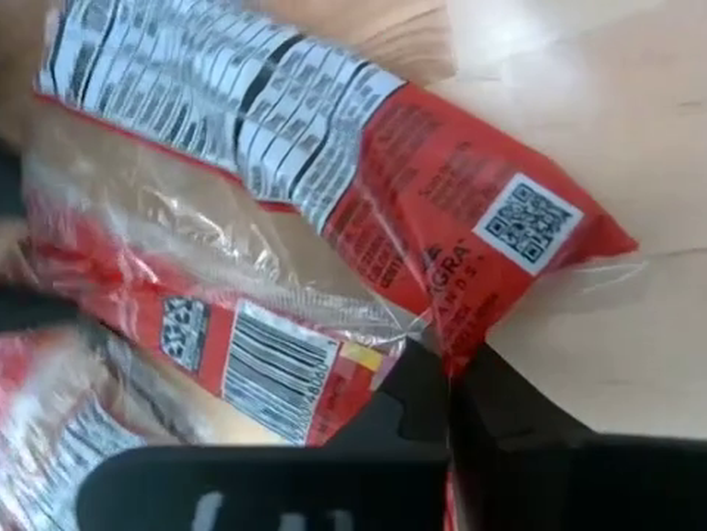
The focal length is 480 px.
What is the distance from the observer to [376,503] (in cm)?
3.5

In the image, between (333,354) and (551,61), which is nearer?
(551,61)

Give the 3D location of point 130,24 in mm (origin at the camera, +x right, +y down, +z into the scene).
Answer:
(-56, -61, 124)

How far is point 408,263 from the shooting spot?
9.8 centimetres

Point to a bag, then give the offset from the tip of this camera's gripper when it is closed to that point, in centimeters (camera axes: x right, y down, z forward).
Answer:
(352, 192), offset (-1.8, -3.5, -0.5)

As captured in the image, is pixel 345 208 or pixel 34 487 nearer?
pixel 345 208

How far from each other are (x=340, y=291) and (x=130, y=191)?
0.070 m

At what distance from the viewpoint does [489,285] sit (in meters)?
0.088

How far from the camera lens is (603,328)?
0.083 m

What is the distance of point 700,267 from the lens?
72 millimetres

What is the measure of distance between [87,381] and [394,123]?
0.132 meters

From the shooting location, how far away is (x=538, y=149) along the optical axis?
84mm

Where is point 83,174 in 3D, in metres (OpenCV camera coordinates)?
(-0.078, -0.026, 0.144)

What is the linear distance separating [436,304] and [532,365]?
22 mm

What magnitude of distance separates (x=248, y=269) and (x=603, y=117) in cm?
8.5

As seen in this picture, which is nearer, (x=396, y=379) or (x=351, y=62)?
(x=396, y=379)

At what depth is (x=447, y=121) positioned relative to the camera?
0.091 metres

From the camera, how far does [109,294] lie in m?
0.147
